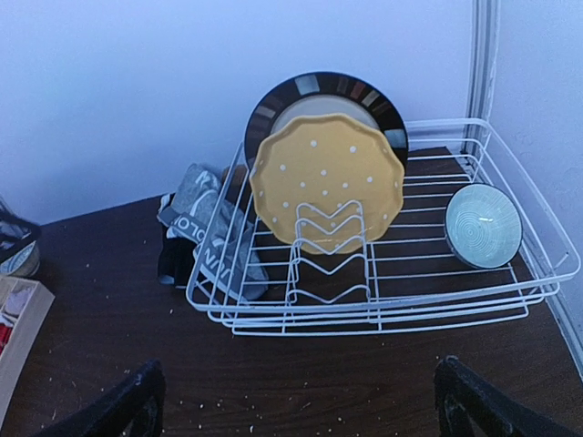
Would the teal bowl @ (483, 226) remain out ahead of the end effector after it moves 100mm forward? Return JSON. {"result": true}
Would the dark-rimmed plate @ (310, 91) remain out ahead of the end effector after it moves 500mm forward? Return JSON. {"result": false}
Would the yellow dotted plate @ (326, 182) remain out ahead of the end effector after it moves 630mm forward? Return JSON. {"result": false}
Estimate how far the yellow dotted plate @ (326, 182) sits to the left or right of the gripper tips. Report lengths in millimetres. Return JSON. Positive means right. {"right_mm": 38}
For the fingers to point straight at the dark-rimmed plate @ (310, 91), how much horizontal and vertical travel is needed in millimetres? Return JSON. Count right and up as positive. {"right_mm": 16, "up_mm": 86}
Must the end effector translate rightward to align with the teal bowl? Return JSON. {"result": true}
